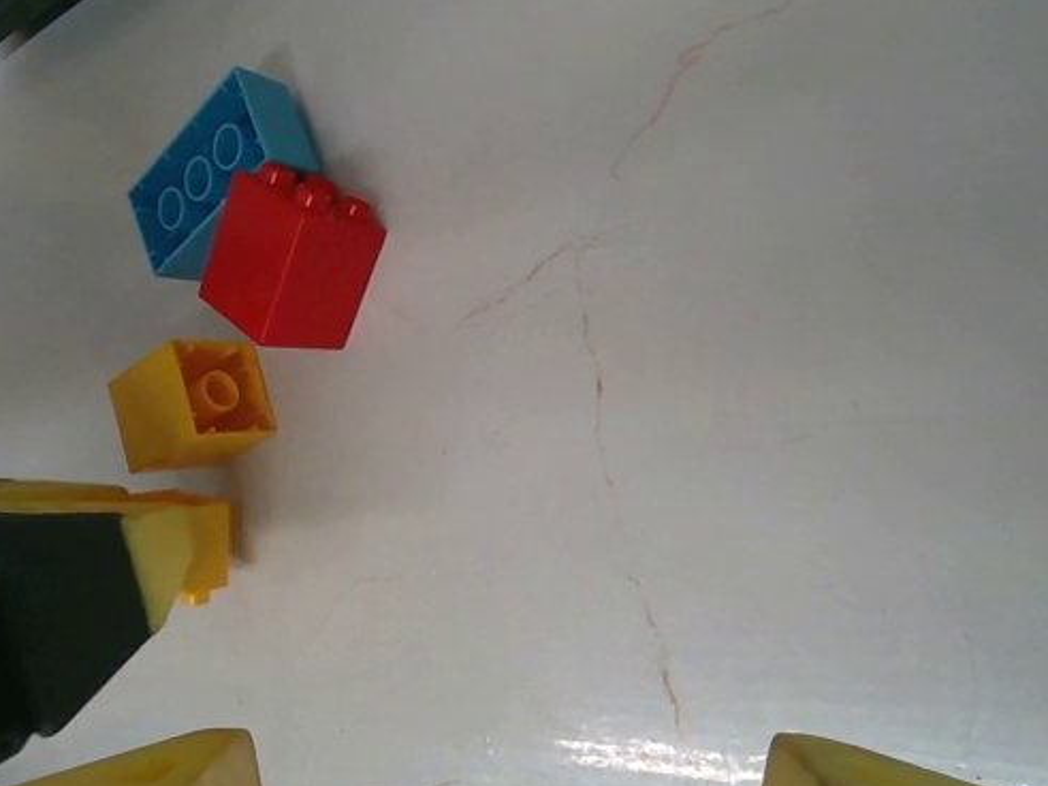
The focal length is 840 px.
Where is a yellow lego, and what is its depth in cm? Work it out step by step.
Location: (193, 406)
Edge pixels: (119, 421), (266, 385)
Apparent span = √((266 - 119)² + (421 - 385)²) = 151 px
Real span ≈ 4.8 cm
Distance = focal length · real span / apparent span = 840 · 4.8 / 151 = 26.7 cm
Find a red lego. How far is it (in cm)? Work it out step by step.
Location: (297, 246)
Edge pixels: (219, 236), (365, 285)
Apparent span = √((365 - 219)² + (285 - 236)²) = 154 px
Real span ≈ 4.2 cm
Distance = focal length · real span / apparent span = 840 · 4.2 / 154 = 22.9 cm
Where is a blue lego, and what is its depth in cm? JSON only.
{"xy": [250, 124], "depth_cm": 24.0}
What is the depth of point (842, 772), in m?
0.080
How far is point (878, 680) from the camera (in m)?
0.173
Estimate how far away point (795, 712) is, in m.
0.183
